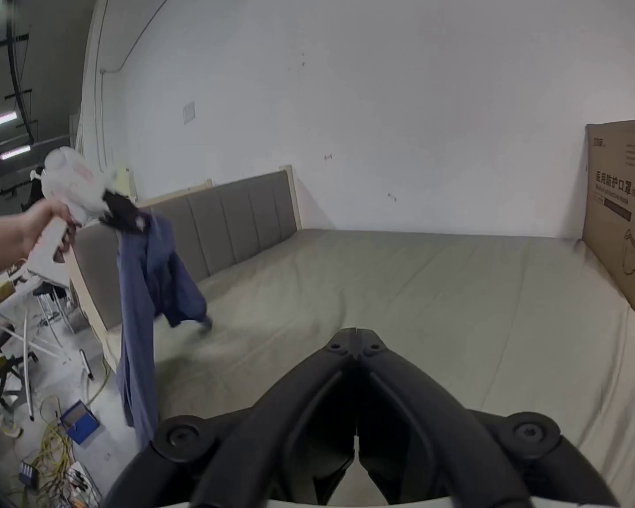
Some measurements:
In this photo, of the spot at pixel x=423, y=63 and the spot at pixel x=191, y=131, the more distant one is the spot at pixel x=191, y=131.
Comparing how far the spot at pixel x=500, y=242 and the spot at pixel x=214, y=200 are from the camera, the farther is the spot at pixel x=214, y=200.
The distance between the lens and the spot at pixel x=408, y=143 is 100.2 cm.
